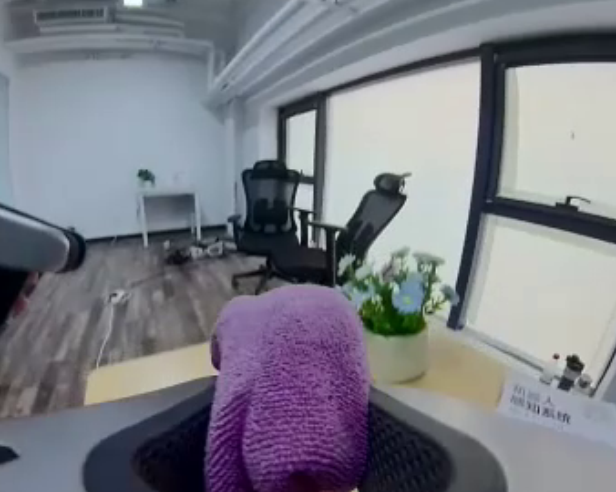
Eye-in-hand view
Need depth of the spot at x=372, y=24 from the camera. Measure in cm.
154.4 cm

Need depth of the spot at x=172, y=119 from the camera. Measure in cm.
346.1 cm

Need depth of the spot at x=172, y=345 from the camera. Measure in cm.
158.3 cm

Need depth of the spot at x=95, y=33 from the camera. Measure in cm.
232.1 cm

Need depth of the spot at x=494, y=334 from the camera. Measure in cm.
150.8 cm

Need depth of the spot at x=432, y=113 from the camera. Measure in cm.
167.1 cm

